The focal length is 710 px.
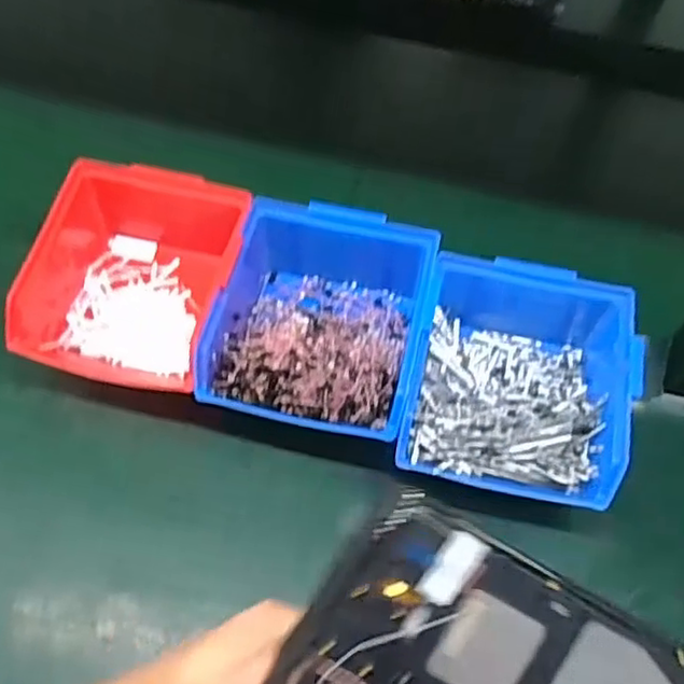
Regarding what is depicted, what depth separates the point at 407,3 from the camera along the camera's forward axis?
74.2 centimetres

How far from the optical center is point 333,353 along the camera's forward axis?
1.432 ft

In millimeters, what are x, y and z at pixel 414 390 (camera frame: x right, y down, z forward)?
(41, 29, 401)

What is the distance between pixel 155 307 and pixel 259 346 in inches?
3.74

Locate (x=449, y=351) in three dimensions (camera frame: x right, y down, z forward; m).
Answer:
(0.070, 0.008, 0.466)

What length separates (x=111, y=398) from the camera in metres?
0.446

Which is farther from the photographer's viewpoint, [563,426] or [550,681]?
[563,426]

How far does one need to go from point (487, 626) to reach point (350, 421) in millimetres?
207

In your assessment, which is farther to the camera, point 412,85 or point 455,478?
point 412,85

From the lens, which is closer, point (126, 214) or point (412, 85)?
point (126, 214)

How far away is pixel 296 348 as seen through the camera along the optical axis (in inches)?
17.11

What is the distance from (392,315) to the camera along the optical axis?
0.486 m

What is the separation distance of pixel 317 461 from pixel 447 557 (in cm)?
21.0

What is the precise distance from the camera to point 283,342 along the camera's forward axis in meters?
0.437

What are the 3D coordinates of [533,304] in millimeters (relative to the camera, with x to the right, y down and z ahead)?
(132, -23, 499)

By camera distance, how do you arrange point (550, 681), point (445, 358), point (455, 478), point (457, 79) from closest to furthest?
1. point (550, 681)
2. point (455, 478)
3. point (445, 358)
4. point (457, 79)

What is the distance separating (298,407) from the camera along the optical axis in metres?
0.410

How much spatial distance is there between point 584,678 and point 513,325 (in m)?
0.303

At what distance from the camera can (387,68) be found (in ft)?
2.572

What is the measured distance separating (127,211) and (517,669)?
40.2 cm

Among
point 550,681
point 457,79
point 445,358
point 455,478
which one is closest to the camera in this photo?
point 550,681

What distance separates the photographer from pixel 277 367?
41.8 centimetres

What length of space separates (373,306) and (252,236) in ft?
0.314
